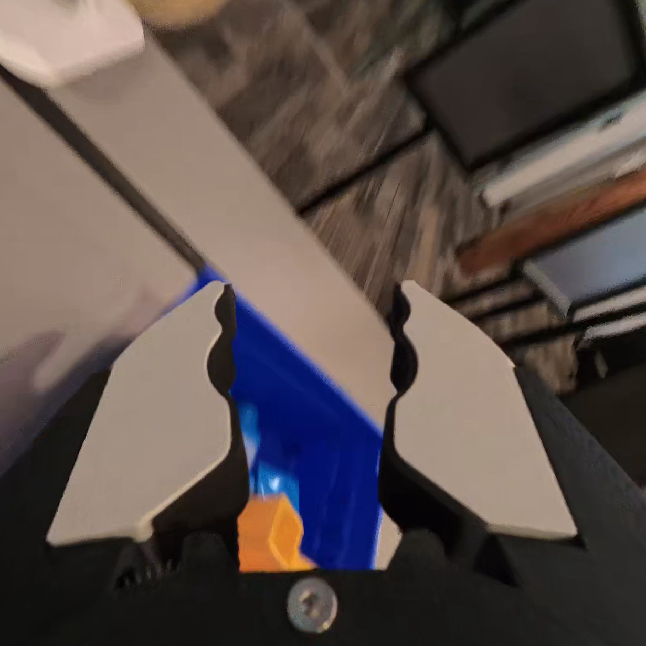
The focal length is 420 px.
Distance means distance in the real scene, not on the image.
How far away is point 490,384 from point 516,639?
0.048 meters

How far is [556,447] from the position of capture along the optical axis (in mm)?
76

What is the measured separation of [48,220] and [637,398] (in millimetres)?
1172

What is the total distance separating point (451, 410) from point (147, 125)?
417 mm

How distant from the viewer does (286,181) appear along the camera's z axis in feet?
5.799

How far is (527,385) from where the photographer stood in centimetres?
8.9

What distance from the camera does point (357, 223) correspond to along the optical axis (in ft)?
6.948

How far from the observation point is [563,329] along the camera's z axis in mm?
2187

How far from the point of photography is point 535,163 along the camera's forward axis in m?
3.613

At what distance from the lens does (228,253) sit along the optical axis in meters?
0.423

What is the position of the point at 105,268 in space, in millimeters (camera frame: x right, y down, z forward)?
(-168, -43, 324)

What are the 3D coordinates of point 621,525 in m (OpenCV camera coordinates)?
(0.044, 0.030, 0.064)

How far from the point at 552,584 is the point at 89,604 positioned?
0.197 feet

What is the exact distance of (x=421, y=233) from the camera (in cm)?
268.0

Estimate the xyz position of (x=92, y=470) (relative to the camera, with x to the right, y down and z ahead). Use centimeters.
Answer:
(-3.8, 2.4, 7.1)

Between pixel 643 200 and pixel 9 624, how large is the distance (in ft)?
2.349

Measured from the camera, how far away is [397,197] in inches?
101.68
